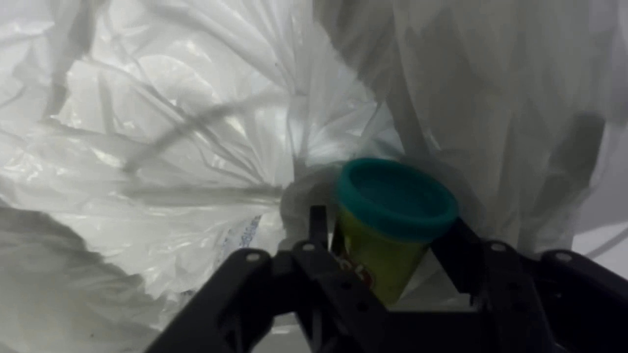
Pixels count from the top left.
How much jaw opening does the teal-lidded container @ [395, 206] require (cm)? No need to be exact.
4 centimetres.

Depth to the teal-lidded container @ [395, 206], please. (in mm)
150 millimetres.

